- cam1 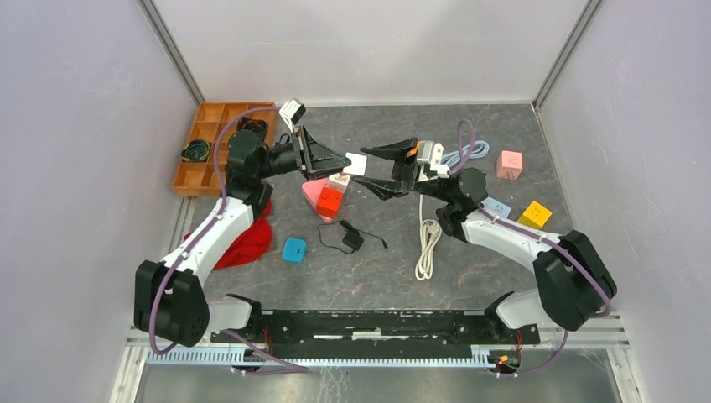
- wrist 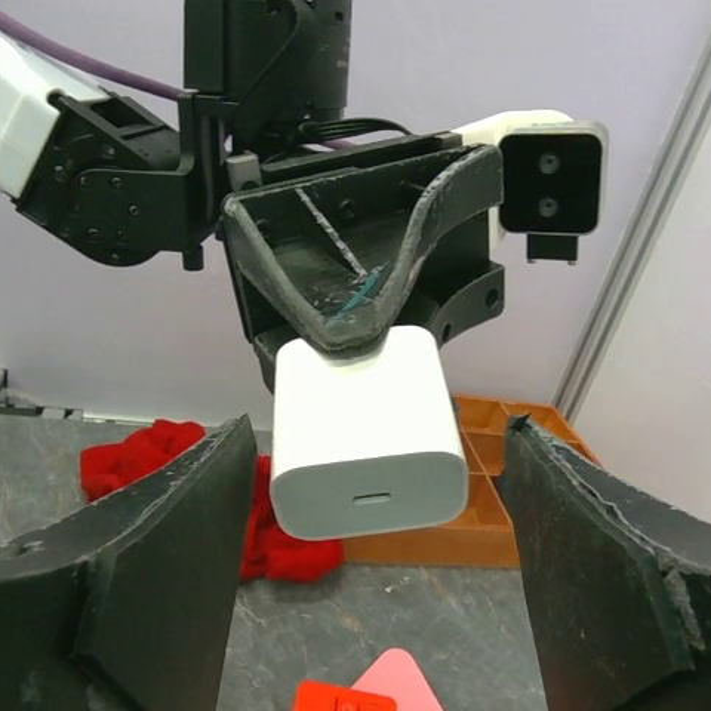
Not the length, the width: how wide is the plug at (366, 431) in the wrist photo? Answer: Around 4.0 cm.
